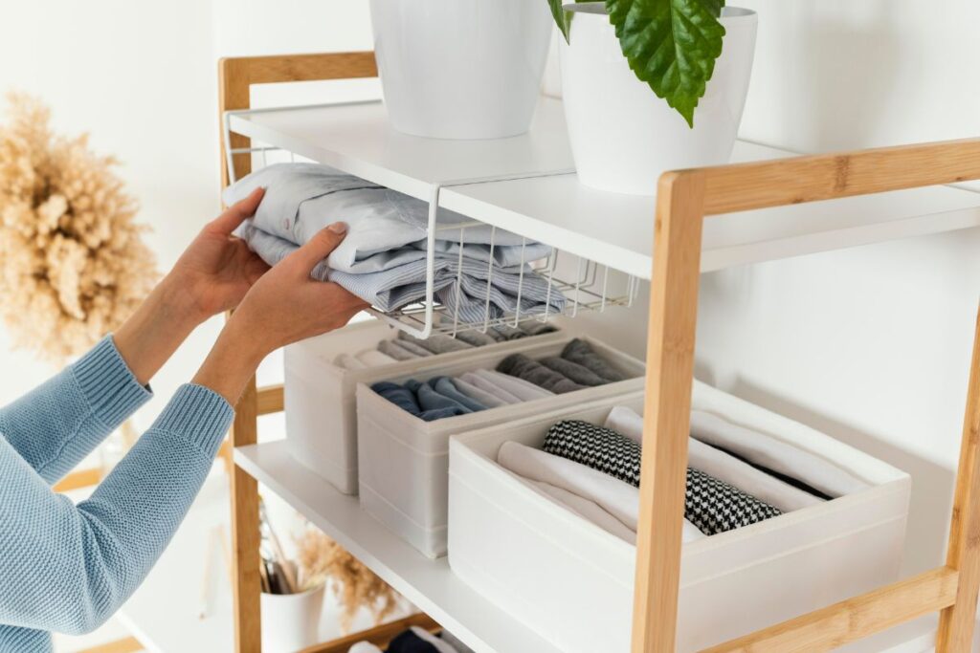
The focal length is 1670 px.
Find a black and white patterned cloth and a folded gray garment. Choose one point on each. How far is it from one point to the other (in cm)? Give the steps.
Black and white patterned cloth: at (624, 467), depth ≈ 129.5 cm
Folded gray garment: at (415, 276), depth ≈ 127.9 cm
Offset across the image ≈ 21.8 cm
Depth offset = 129.5 - 127.9 = 1.6 cm
Straight-line distance = sqrt(offset across the image^2 + depth offset^2) = sqrt(21.8^2 + 1.6^2) = 21.9 cm
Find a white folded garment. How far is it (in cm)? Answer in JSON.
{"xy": [722, 465], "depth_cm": 130.9}
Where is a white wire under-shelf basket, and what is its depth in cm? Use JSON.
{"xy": [444, 318], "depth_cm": 153.1}
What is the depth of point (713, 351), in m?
1.510
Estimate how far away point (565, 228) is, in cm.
110.4
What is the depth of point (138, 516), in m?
1.284
